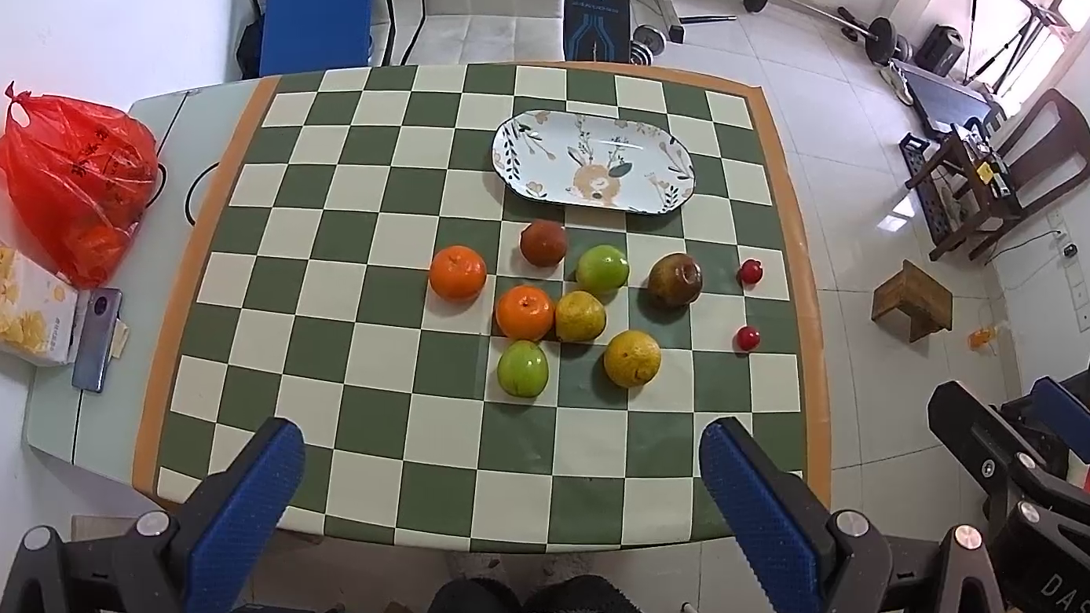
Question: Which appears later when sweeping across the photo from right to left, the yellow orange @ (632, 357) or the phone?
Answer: The phone.

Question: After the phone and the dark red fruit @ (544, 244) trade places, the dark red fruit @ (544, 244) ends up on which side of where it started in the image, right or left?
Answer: Left.

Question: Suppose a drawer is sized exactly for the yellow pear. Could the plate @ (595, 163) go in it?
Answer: No.

